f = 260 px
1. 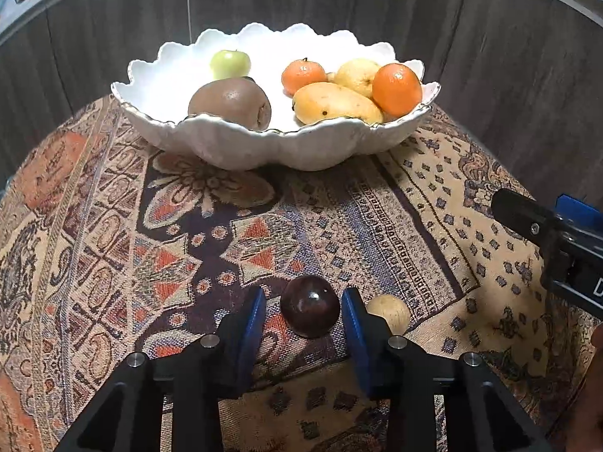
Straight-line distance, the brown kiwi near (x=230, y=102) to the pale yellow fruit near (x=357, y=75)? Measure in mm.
roughly 115 millimeters
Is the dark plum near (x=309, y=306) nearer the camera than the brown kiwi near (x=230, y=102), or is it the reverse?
the dark plum
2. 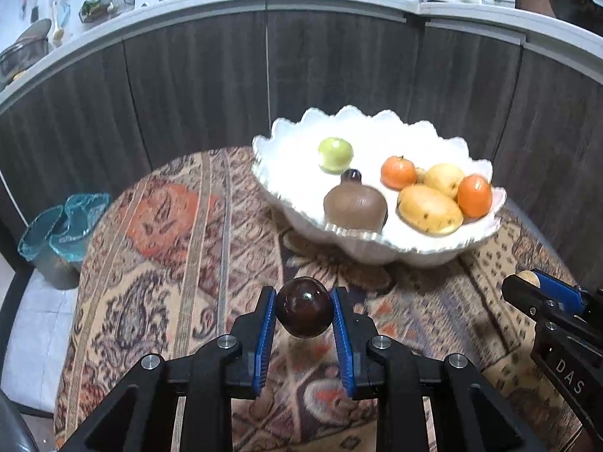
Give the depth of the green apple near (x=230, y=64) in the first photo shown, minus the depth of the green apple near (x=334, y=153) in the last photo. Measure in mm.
-86 millimeters
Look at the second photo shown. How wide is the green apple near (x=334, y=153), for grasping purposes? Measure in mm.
roughly 42 millimeters
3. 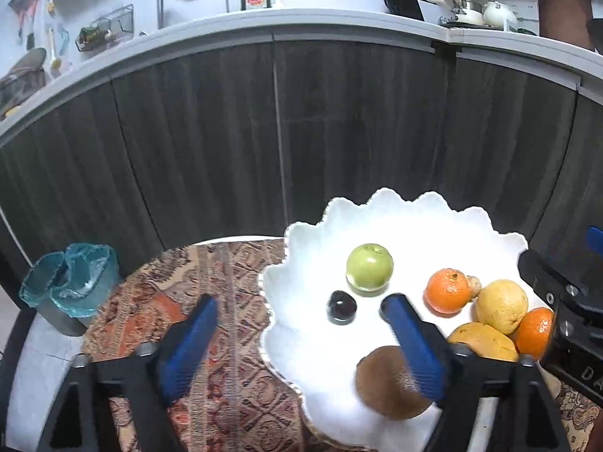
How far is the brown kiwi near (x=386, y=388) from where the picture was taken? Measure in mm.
roughly 135 millimeters
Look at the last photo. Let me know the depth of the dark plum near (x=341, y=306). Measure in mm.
roughly 216 millimeters
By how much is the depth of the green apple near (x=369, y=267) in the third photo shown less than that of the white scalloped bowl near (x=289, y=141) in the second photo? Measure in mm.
90 millimeters
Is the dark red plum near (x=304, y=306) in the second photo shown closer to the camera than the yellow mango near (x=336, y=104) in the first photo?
yes
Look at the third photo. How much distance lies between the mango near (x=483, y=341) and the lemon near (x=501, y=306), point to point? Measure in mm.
roughly 38 millimeters
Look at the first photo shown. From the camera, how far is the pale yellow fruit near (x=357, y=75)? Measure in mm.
roughly 191 millimeters
